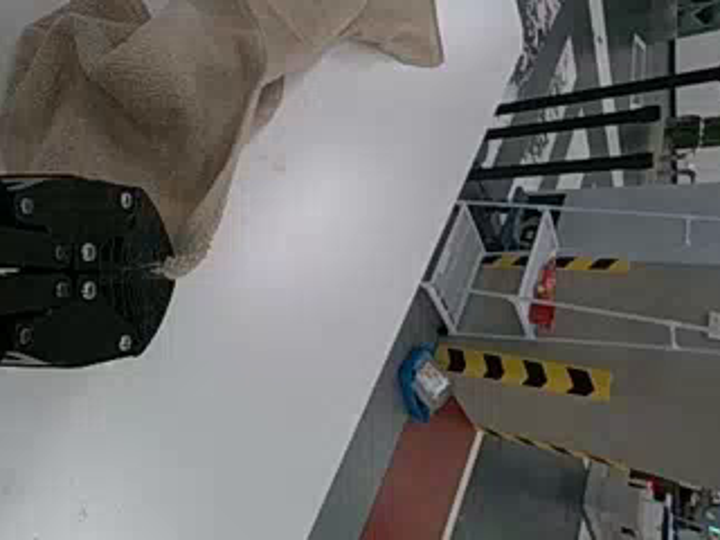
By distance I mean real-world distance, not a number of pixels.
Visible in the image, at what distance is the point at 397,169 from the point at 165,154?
1.167ft

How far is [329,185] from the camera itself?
1.773 ft

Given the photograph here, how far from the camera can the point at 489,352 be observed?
7.733ft

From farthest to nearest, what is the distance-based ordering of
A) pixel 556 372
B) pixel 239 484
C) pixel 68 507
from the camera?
pixel 556 372 > pixel 239 484 > pixel 68 507

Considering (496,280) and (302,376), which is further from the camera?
(496,280)

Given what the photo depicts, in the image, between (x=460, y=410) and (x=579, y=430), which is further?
(x=460, y=410)

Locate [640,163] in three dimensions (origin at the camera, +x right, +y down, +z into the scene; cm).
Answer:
(119.9, -45.9, 213.7)

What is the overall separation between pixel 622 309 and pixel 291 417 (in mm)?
2134

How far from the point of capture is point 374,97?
0.60 metres

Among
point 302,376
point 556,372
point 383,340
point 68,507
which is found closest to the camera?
point 68,507

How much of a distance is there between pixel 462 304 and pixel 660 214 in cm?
96.4

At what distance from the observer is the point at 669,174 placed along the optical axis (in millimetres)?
9323

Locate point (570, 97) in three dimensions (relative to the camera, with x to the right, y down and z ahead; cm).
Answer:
(90.7, -74.5, 214.2)

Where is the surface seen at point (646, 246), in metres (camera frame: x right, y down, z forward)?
(1.349, -0.111, 2.351)

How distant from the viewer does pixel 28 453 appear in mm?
311

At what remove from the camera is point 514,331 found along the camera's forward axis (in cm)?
237.5

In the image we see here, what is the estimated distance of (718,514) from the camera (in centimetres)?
1074.0

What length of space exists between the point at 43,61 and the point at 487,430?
3001mm

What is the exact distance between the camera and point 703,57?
30.254ft

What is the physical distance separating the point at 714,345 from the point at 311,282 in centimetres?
204.8

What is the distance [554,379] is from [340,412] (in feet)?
6.08

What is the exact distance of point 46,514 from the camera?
0.32m

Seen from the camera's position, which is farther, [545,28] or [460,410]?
[545,28]
